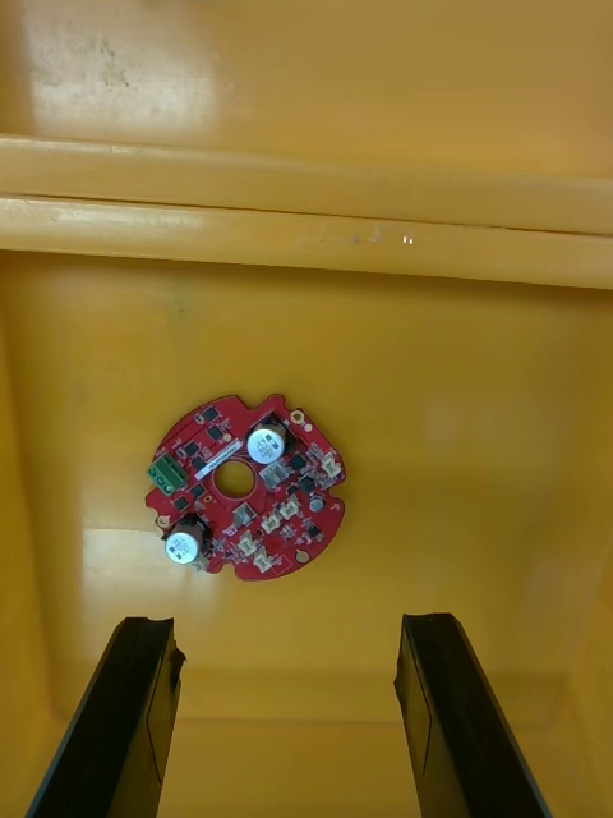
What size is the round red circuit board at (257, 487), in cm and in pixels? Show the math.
Actual size ≈ 8.2 cm
Endpoints: (156, 487), (331, 487)
Size in pixels = 331 - 156 = 175 px
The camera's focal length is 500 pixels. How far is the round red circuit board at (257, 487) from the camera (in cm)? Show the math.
Distance = focal length × actual size / size in pixels = 500 × 8.2 / 175 = 23.4 cm
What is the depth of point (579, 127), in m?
0.196
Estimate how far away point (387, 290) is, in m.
0.215
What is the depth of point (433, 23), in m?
0.183
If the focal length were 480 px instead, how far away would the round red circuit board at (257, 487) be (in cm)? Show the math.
Distance = focal length × actual size / size in pixels = 480 × 8.2 / 175 = 22.5 cm
